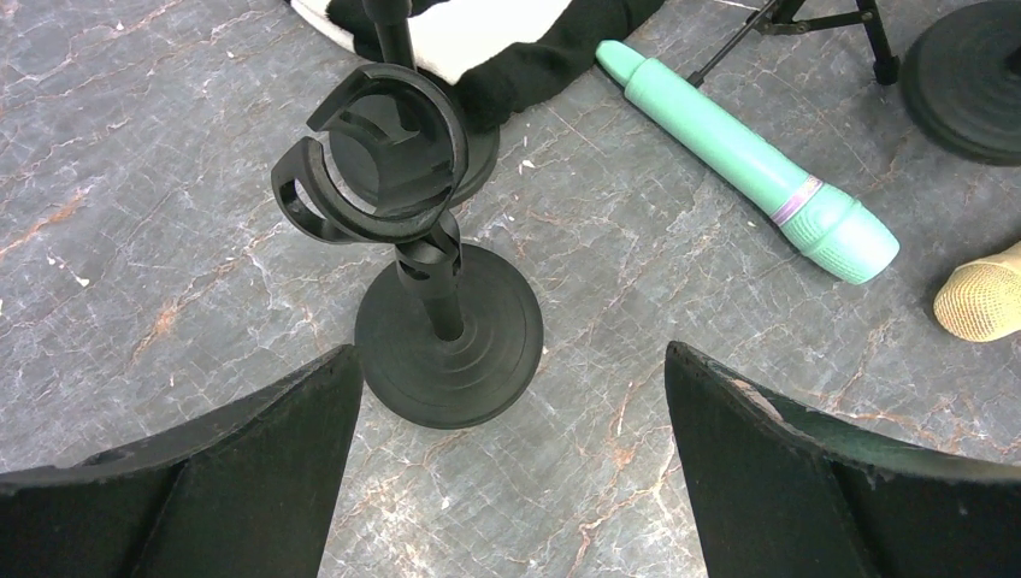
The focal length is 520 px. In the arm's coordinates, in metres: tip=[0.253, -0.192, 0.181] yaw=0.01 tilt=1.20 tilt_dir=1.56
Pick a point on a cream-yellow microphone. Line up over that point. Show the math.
Cream-yellow microphone: pixel (977, 306)
Going straight down, the gripper lands at: (499, 407)
Gap right in the image ≈ 0.292 m
Gap up in the image ≈ 0.057 m
Image right, in the arm's axes = (cos(yaw), sin(yaw)) = (cos(0.01), sin(0.01)) = (1.000, 0.010)
Image up, in the arm's axes = (-sin(yaw), cos(yaw)) = (-0.010, 1.000)
Move = gap right × image right + gap up × image up = 0.292 × (1.000, 0.010) + 0.057 × (-0.010, 1.000) = (0.291, 0.060) m
Goal = tip + move = (0.253, -0.192) + (0.291, 0.060) = (0.544, -0.132) m
Distance to move = √(0.291² + 0.060²) = 0.297 m
Lined up to begin with (within 0.02 m)? 0.297 ≥ 0.02, so no
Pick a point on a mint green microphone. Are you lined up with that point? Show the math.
Mint green microphone: pixel (831, 228)
Going straight down, the gripper lands at: (499, 407)
Gap right in the image ≈ 0.202 m
Gap up in the image ≈ 0.103 m
Image right, in the arm's axes = (cos(yaw), sin(yaw)) = (cos(0.01), sin(0.01)) = (1.000, 0.010)
Image up, in the arm's axes = (-sin(yaw), cos(yaw)) = (-0.010, 1.000)
Move = gap right × image right + gap up × image up = 0.202 × (1.000, 0.010) + 0.103 × (-0.010, 1.000) = (0.201, 0.105) m
Goal = tip + move = (0.253, -0.192) + (0.201, 0.105) = (0.454, -0.087) m
Distance to move = √(0.201² + 0.105²) = 0.227 m
Lined up (within 0.02 m)? 0.227 ≥ 0.02, so no
